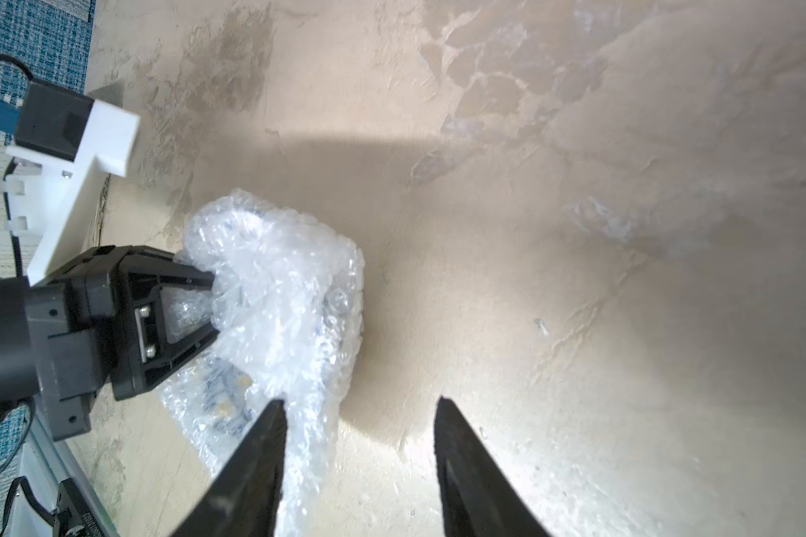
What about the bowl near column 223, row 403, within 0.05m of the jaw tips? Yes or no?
No
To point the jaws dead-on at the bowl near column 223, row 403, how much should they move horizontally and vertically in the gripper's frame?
Left by 0.074m, down by 0.072m
